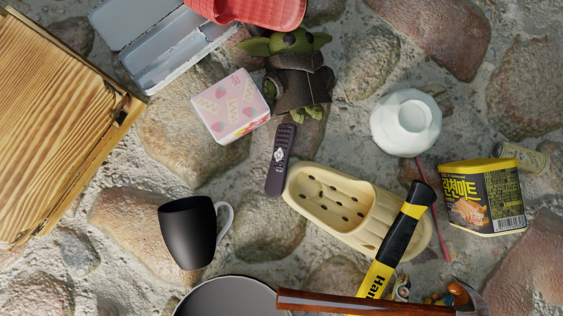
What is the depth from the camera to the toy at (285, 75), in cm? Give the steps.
Opposite edges: (241, 41), (331, 41)
True size parallel to the image plane ≈ 14.1 cm
Size in pixels = 331 − 241 = 90 px
Focal length ≈ 400 px
Depth = focal length × true size ÷ size in pixels = 400 × 14.1 ÷ 90 = 62.7 cm
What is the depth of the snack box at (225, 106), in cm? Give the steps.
Opposite edges: (204, 124), (259, 90)
True size parallel to the image plane ≈ 10.1 cm
Size in pixels = √((259 − 204)² + (124 − 90)²) = 65 px
Depth = focal length × true size ÷ size in pixels = 400 × 10.1 ÷ 65 = 62.2 cm
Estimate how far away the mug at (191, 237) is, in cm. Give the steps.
Opposite edges: (157, 216), (233, 216)
True size parallel to the image plane ≈ 12.1 cm
Size in pixels = 233 − 157 = 76 px
Depth = focal length × true size ÷ size in pixels = 400 × 12.1 ÷ 76 = 63.7 cm
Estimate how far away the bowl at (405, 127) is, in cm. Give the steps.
Opposite edges: (368, 123), (441, 123)
True size parallel to the image plane ≈ 11.7 cm
Size in pixels = 441 − 368 = 73 px
Depth = focal length × true size ÷ size in pixels = 400 × 11.7 ÷ 73 = 64.1 cm
